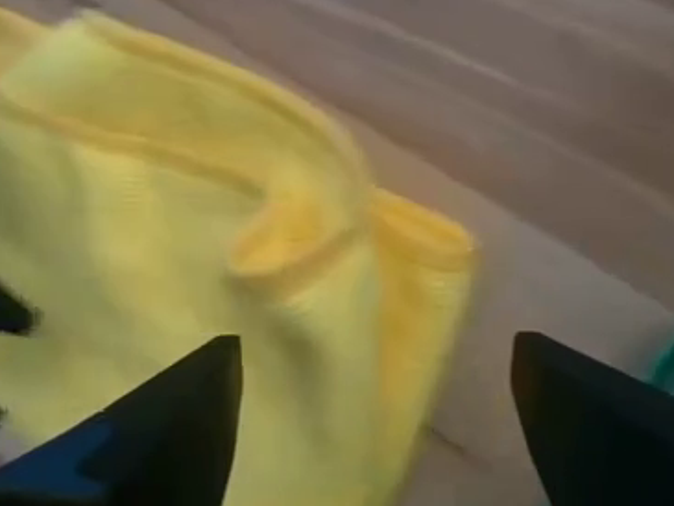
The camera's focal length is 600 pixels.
I'd like the distance from the camera to the folded-over hem located at (300, 226). (in inches)
Roughly 5.4 inches.
Is it the case that the surface at (91, 4) lies farther from the camera than the surface at (390, 34)? Yes or no?
Yes.
Checking: how far is the surface at (431, 108) from my camera right now? (in inches)
Roughly 4.8 inches.
Please tell me the depth of the surface at (625, 342) as seen from the camera. (in inches)
Roughly 4.5 inches.
Camera distance of the surface at (154, 189)? (in inches)
Roughly 6.0 inches.
